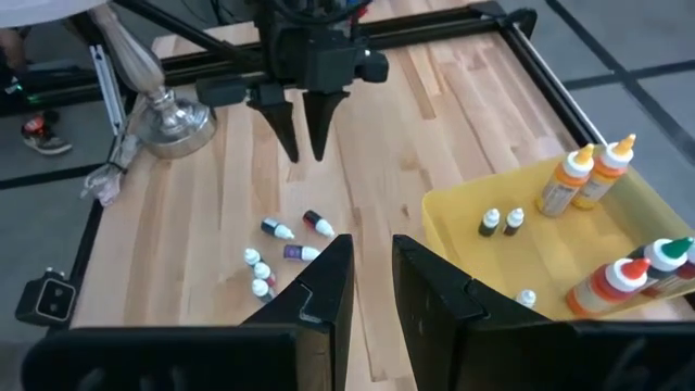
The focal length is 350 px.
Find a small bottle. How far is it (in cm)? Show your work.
Position in the image: (570, 174)
Edge pixels: (555, 170), (579, 188)
Size in pixels = sqrt((579 - 555)^2 + (188 - 170)^2) = 30 px
True size: about 3.3 cm
Depth = focal length * true size / size in pixels = 350 * 3.3 / 30 = 38.5 cm
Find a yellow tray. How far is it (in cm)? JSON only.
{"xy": [541, 260], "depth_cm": 42.9}
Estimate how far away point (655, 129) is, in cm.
156.8
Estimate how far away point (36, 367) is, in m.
0.036
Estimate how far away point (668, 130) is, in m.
1.561
